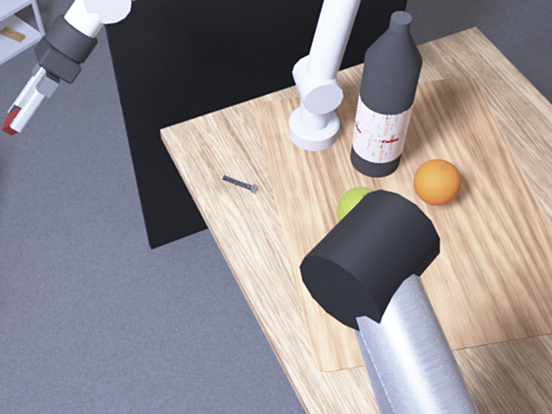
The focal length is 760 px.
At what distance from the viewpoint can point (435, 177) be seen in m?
1.228

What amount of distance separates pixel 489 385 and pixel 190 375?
0.948m

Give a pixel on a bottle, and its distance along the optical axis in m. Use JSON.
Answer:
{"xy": [385, 99], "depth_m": 1.165}

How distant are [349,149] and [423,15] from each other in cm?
154.7

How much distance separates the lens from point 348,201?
119.8cm

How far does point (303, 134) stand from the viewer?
1325 mm

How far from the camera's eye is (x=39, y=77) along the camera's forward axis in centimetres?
119.4

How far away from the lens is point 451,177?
1231 mm

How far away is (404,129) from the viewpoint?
1.241 metres

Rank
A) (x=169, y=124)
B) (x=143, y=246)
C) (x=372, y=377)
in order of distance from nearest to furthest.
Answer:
(x=372, y=377) < (x=169, y=124) < (x=143, y=246)

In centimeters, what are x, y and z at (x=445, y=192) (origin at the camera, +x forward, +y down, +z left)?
(123.0, -2.3, -27.6)

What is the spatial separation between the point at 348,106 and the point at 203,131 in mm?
278

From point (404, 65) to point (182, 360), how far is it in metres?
1.059

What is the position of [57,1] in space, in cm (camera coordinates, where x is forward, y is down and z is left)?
(273.3, -74.4, 79.1)

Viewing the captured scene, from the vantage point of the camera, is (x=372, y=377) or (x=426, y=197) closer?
(x=372, y=377)

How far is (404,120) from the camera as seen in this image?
3.982ft

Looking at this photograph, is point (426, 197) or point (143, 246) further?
point (143, 246)

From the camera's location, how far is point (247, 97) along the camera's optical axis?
1802 mm
